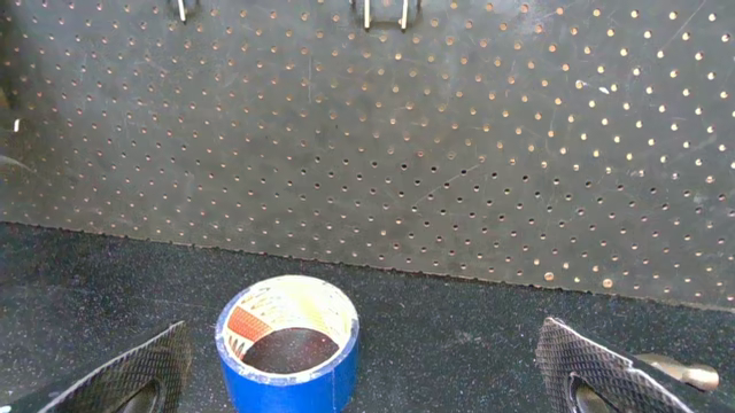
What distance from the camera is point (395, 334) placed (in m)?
0.302

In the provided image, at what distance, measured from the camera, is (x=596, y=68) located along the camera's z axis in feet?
0.926

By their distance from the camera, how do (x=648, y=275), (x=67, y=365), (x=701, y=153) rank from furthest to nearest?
(x=648, y=275) → (x=701, y=153) → (x=67, y=365)

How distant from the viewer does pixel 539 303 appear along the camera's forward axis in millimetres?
339

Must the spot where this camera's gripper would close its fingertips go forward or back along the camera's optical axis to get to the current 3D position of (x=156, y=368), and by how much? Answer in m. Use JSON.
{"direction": "back", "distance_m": 0.018}

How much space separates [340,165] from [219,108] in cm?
12.2

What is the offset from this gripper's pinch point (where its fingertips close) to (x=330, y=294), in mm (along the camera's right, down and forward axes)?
(-25, 30, 169)

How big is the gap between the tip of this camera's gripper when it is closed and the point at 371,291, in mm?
251

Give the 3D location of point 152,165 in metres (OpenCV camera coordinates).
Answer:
(-0.213, -0.045, 0.375)

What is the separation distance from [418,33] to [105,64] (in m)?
0.284

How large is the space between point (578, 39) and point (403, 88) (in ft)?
0.438

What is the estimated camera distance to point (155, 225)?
15.81 inches

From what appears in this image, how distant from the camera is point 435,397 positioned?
25.3 centimetres

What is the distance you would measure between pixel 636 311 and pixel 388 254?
227 mm

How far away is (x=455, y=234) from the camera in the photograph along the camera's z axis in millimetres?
349

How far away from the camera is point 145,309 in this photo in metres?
0.319

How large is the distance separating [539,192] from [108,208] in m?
0.430

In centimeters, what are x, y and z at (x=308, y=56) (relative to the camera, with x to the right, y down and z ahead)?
(-4.8, -12.8, 31.3)

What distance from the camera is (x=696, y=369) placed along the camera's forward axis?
260 mm

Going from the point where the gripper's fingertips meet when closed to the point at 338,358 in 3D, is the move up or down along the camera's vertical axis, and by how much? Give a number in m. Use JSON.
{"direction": "down", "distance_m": 0.057}

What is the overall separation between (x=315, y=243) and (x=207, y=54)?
197mm

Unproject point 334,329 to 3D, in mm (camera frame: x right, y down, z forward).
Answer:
(-23, 90, 282)

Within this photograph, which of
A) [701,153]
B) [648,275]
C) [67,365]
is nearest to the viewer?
[67,365]

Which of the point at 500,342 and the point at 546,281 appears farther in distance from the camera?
the point at 546,281

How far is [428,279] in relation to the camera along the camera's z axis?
0.364 meters

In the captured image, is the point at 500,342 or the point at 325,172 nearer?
the point at 500,342
